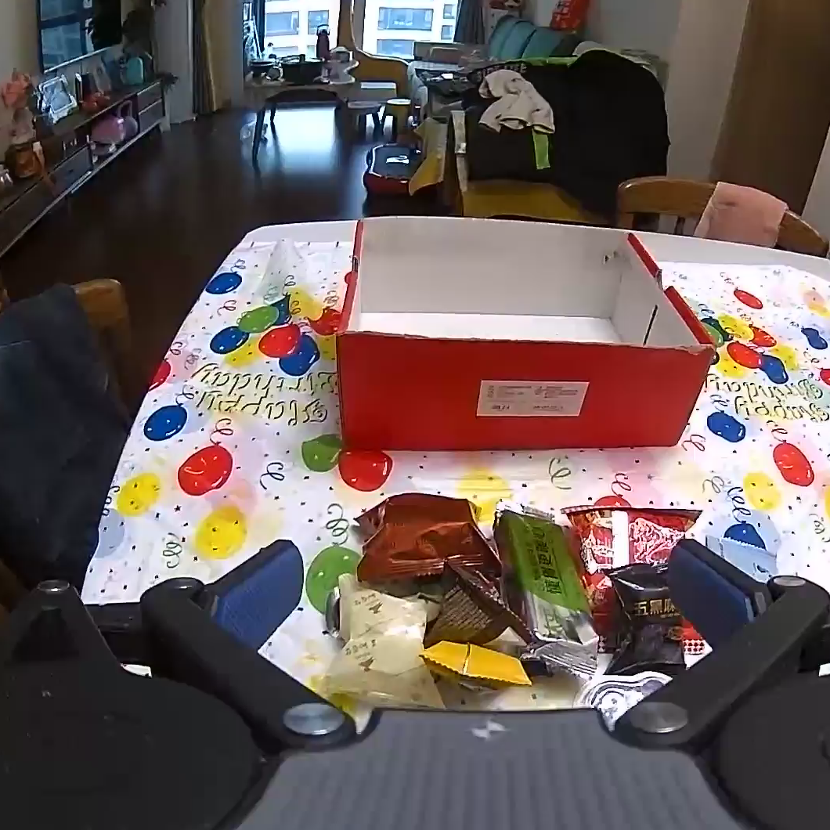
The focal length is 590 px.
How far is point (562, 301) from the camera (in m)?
0.624
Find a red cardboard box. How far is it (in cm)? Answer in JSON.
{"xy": [438, 369], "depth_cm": 40.6}
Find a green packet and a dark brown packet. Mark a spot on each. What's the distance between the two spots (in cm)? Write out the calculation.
Green packet: at (546, 589), depth: about 33.5 cm
Dark brown packet: at (416, 532), depth: about 33.0 cm
Gap across the image: about 8.4 cm
Depth gap = 33.5 - 33.0 = 0.5 cm
Straight-line distance = sqrt(gap across the image^2 + depth gap^2) = sqrt(8.4^2 + 0.5^2) = 8.4 cm
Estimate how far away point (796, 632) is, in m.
0.076
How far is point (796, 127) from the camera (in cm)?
224.4
